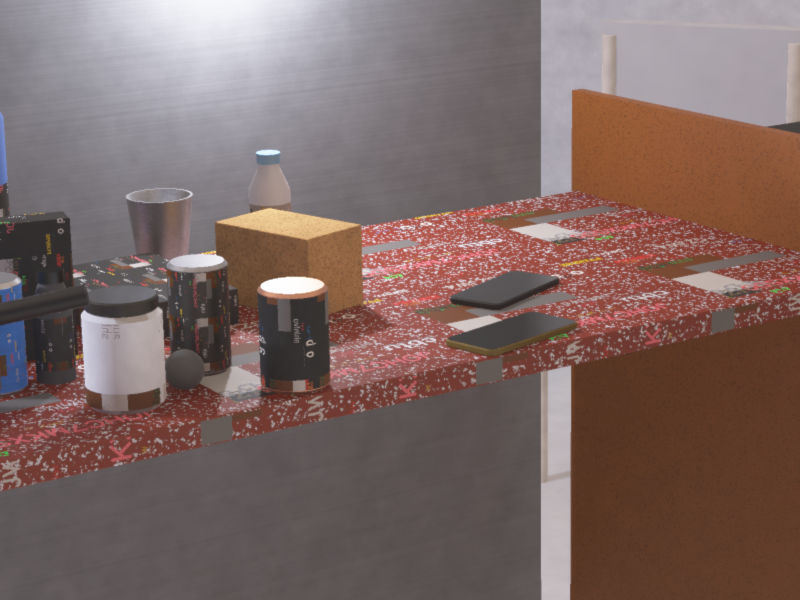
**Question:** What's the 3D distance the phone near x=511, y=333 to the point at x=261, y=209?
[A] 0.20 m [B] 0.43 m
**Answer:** B

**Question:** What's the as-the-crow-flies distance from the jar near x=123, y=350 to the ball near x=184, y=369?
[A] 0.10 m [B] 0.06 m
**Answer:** A

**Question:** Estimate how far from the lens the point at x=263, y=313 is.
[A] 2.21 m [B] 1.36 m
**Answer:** A

